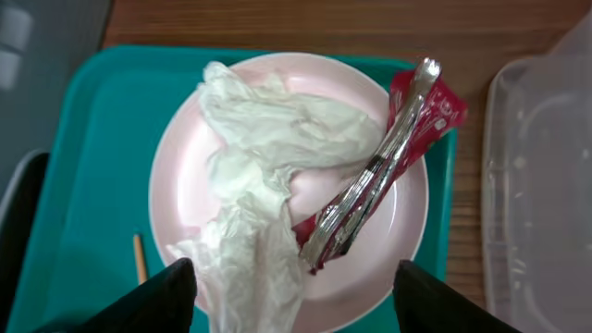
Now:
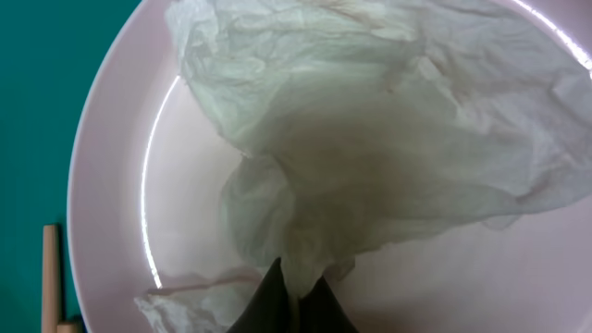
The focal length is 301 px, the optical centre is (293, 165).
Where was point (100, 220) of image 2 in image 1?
[167, 222]
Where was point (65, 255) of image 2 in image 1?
[148, 250]
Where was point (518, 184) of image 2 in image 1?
[352, 168]
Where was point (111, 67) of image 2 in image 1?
[164, 152]
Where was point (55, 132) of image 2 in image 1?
[134, 189]
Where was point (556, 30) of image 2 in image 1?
[350, 100]
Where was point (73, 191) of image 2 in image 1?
[154, 211]
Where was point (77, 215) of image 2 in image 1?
[157, 221]
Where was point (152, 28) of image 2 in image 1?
[179, 131]
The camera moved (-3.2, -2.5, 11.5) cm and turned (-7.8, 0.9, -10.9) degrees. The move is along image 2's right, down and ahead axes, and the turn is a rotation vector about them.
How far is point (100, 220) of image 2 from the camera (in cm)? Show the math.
In image 1: (167, 222)
Lens distortion: small
With the camera's turn undone = (167, 222) rotated by (7.8, -0.9, 10.9) degrees = (158, 156)
Disparity in y = 156 - 220 = -64 px
Pixels from centre = 156 - 165 = -9 px
Depth = (focal length · move down - pixels from centre · move ahead) / disparity = (301 · (-2.5) - (-9) · 11.5) / (-64) = (-752.5 - (-103.5)) / (-64) = -649 / (-64) = 10.1 cm
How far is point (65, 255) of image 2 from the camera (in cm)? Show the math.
In image 1: (148, 250)
Lens distortion: small
With the camera's turn undone = (148, 250) rotated by (7.8, -0.9, 10.9) degrees = (136, 179)
Disparity in y = 179 - 255 = -76 px
Pixels from centre = 179 - 165 = 14 px
Depth = (focal length · move down - pixels from centre · move ahead) / disparity = (301 · (-2.5) - 14 · 11.5) / (-76) = (-752.5 - 161) / (-76) = -913.5 / (-76) = 12.0 cm
